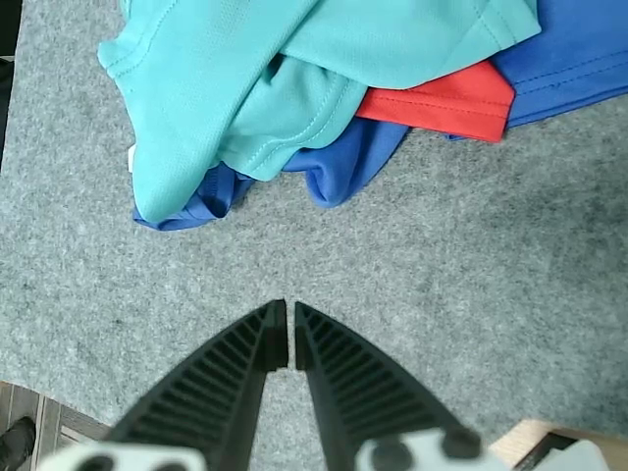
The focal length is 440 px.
3D distance between the spot at <366, 331> and the spot at <460, 67> = 14.2 centimeters
measured depth of the spot at <281, 158> = 22.6 centimeters
more distant: the spot at <366, 331> or the spot at <185, 401> = The spot at <366, 331>
deeper of the spot at <497, 363> and the spot at <299, 403> = The spot at <299, 403>
spatial distance the spot at <185, 401> to the spot at <281, 158> = 15.6 centimeters
